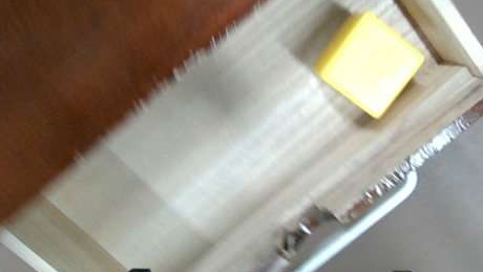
With the gripper opened to 1.3 inches, will the yellow block fit between the fingers? (yes/no)
=> no
From the camera, how far is the yellow block, in inches?
=> 10.0 inches
